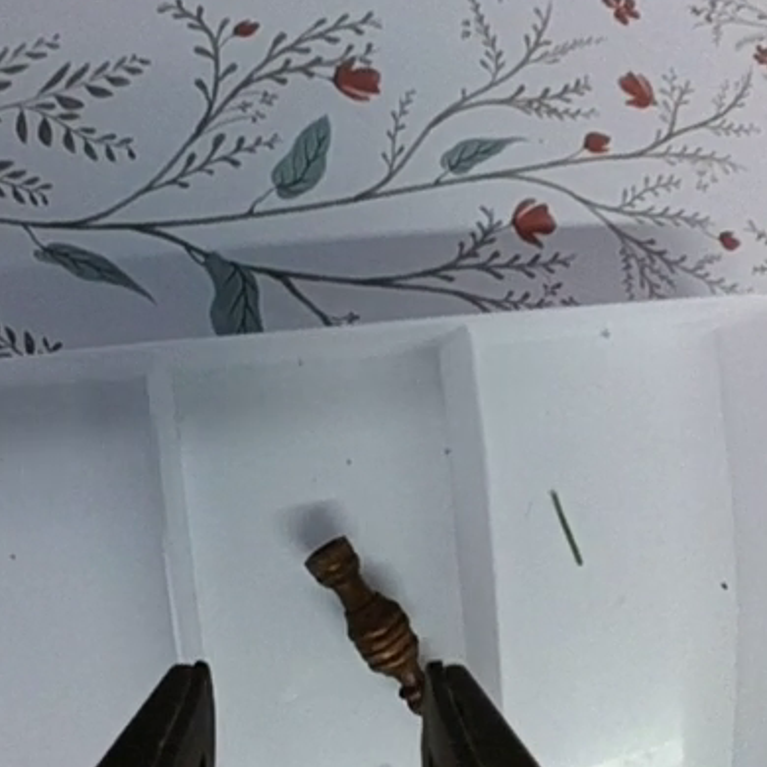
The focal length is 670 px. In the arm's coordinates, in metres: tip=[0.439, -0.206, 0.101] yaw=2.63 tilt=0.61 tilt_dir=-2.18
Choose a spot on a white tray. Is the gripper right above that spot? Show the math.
White tray: pixel (97, 520)
Going straight down, the gripper lands at: (298, 589)
Gap right in the picture ≈ -0.059 m
Gap up in the picture ≈ 0.019 m
Picture right, in the arm's axes = (cos(yaw), sin(yaw)) = (cos(2.63), sin(2.63)) = (-0.872, 0.490)
Picture up, in the arm's axes = (-sin(yaw), cos(yaw)) = (-0.490, -0.872)
Move = gap right · picture right + gap up · picture up = -0.059 · (-0.872, 0.490) + 0.019 · (-0.490, -0.872) = (0.042, -0.045) m
New position = tip + move = (0.439, -0.206) + (0.042, -0.045) = (0.481, -0.251) m
Length of the move = √(0.042² + (-0.045)²) = 0.062 m
Lined up (within 0.02 m)? 0.062 ≥ 0.02, so no
